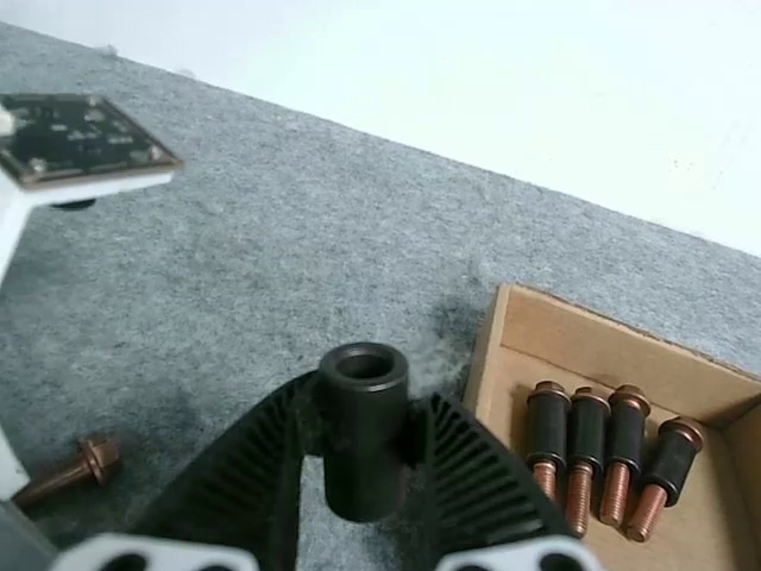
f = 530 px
[INFO] grip width for the black sleeve: 2.1cm.
[INFO] the black sleeve z-depth: 11.4cm.
[INFO] the black sleeve span: 4.1cm.
